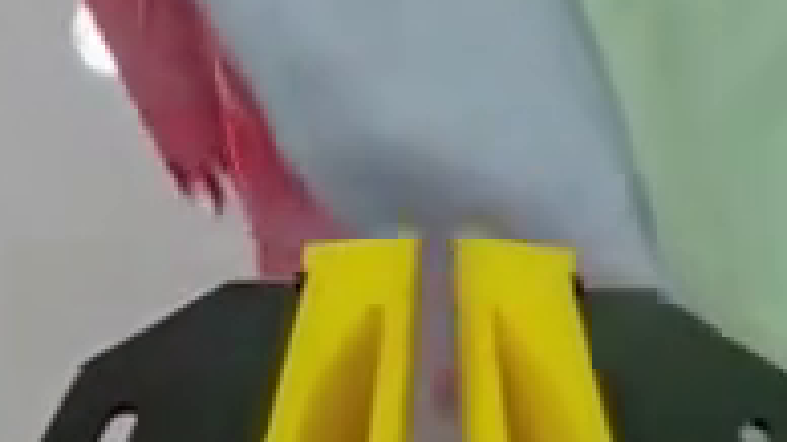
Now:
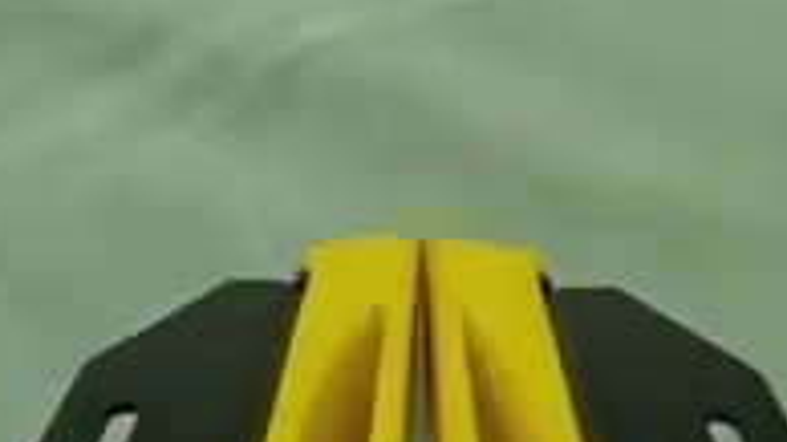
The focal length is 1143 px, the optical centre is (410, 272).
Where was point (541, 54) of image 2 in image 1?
out of view
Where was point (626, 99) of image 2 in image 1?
out of view
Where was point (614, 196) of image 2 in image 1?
out of view
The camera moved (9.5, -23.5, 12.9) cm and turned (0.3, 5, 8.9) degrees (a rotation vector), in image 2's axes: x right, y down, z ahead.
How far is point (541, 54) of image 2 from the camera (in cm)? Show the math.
Match in image 1: out of view, so can't triangulate
Estimated depth ≈ 19.3 cm
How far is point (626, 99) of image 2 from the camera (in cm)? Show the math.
Match in image 1: out of view, so can't triangulate
Estimated depth ≈ 19.3 cm
